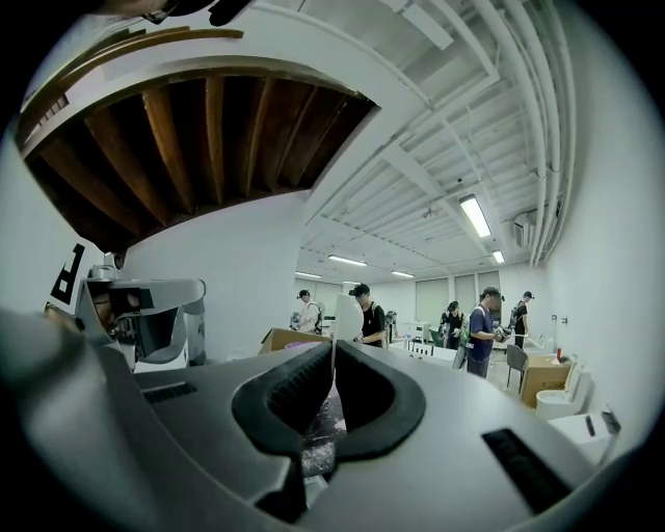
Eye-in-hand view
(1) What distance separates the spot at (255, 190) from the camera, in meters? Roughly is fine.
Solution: 1.46m
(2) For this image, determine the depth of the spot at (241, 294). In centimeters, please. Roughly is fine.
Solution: 141cm
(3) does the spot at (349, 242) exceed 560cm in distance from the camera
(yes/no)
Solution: no
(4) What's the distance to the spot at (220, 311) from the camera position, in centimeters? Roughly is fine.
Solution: 127cm
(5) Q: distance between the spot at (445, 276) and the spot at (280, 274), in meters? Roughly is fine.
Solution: 4.77m
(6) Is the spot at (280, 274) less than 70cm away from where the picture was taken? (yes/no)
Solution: no
